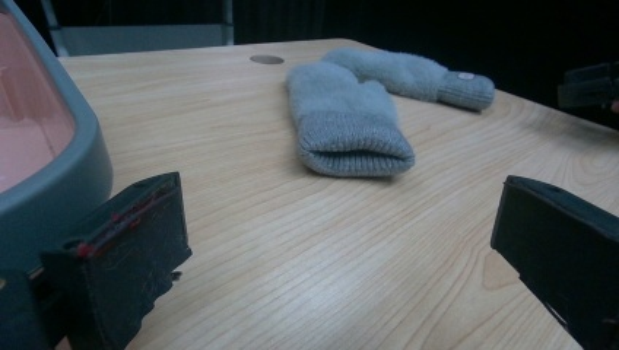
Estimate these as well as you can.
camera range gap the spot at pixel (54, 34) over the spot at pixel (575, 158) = 788 mm
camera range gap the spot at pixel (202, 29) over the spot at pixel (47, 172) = 1211 mm
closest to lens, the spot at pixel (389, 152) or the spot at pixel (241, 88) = The spot at pixel (389, 152)
